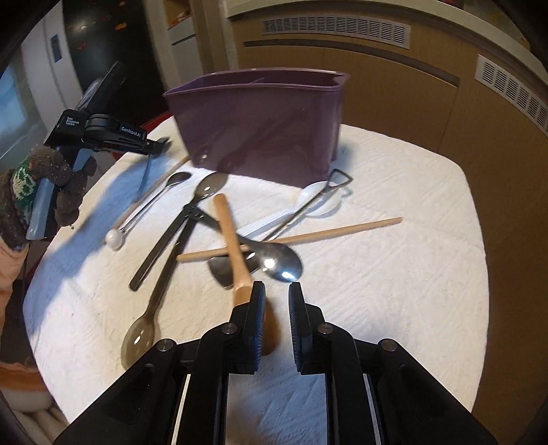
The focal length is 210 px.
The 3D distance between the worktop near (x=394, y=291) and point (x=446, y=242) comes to 87 mm.
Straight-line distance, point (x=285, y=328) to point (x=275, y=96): 174 mm.
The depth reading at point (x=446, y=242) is 159 mm.
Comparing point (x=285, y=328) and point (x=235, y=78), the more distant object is point (x=235, y=78).
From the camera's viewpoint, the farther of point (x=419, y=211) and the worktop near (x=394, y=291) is point (x=419, y=211).
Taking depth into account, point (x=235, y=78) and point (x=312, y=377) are 310 mm apart.
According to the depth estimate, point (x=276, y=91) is 136 mm from the camera.
